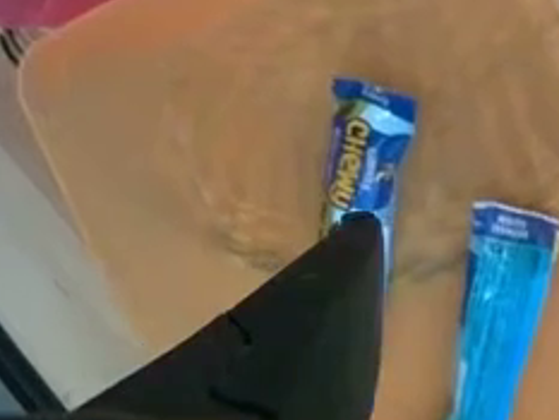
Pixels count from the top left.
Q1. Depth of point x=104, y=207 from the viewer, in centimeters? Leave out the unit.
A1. 31.5

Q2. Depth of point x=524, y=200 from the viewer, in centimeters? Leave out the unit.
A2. 29.2

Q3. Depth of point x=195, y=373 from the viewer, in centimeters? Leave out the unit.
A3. 6.7

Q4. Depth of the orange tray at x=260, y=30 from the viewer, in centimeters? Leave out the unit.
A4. 32.4

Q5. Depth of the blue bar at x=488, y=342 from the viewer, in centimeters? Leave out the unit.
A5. 28.9

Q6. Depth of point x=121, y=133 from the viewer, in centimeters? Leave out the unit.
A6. 32.4

